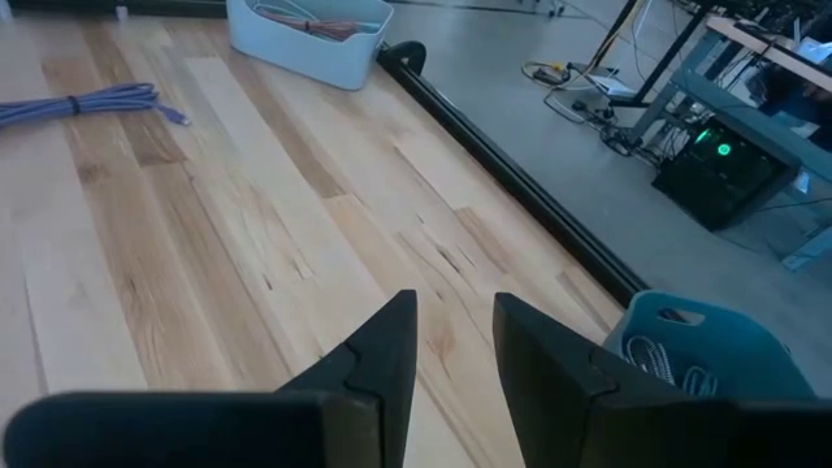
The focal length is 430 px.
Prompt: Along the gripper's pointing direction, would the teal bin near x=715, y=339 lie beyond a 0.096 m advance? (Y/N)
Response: Y.

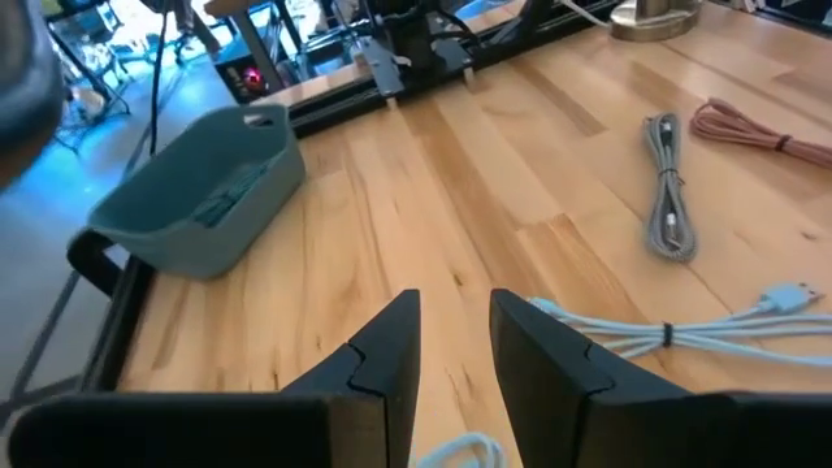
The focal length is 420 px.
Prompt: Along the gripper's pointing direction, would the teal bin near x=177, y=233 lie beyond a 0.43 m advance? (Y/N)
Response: N.

